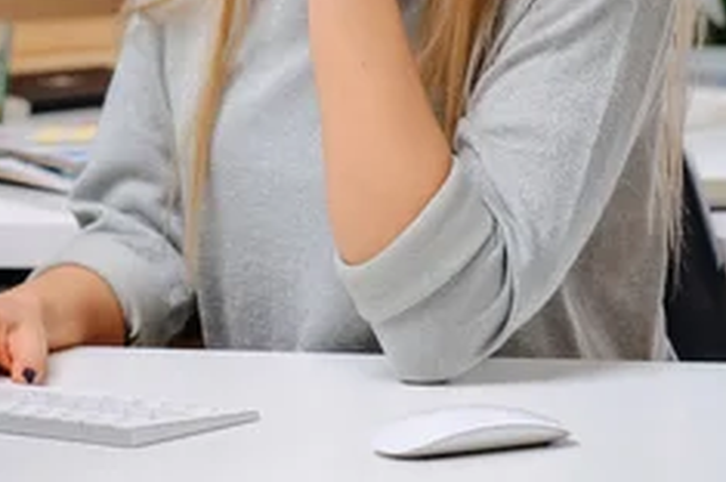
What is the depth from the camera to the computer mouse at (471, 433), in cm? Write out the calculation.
Opposite edges: (372, 450), (568, 430)
Actual size parallel to the image plane ≈ 14.0 cm
Apparent size = √((568 − 372)² + (450 − 430)²) = 197 px
Focal length ≈ 4680 px
Distance from the camera = focal length × actual size ÷ apparent size = 4680 × 14.0 ÷ 197 = 332.6 cm
